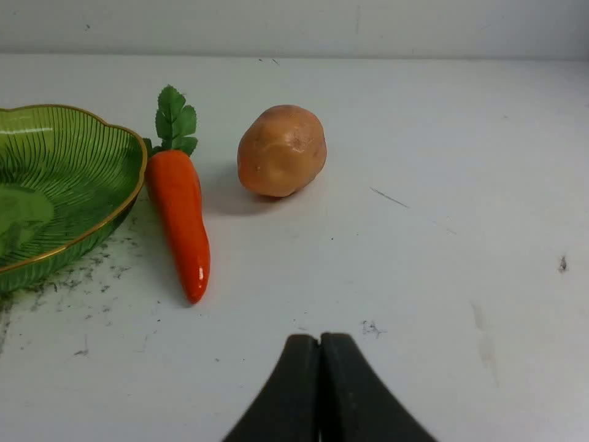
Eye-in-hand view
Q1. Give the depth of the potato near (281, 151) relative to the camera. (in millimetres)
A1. Approximately 410 millimetres

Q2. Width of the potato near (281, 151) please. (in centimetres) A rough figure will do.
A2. Approximately 8 centimetres

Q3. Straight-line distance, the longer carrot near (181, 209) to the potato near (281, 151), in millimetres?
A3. Approximately 86 millimetres

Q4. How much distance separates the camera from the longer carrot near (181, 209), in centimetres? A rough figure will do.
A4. Approximately 38 centimetres

